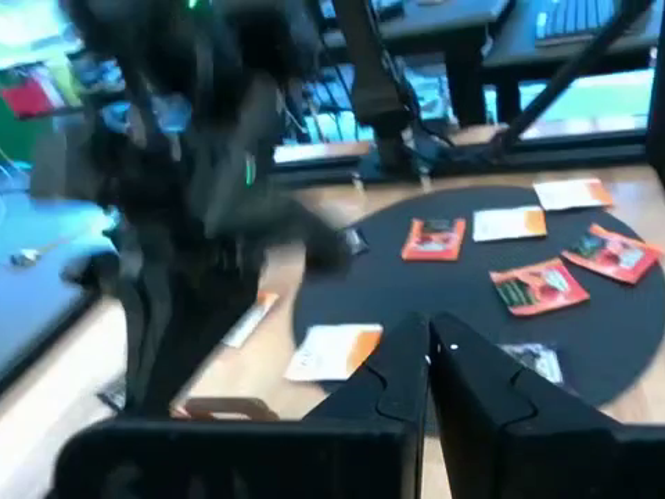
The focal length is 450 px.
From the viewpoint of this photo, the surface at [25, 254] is 334.5 cm away.
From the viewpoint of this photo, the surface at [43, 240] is 348.4 cm away.
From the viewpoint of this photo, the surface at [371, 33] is 55.9 cm away.
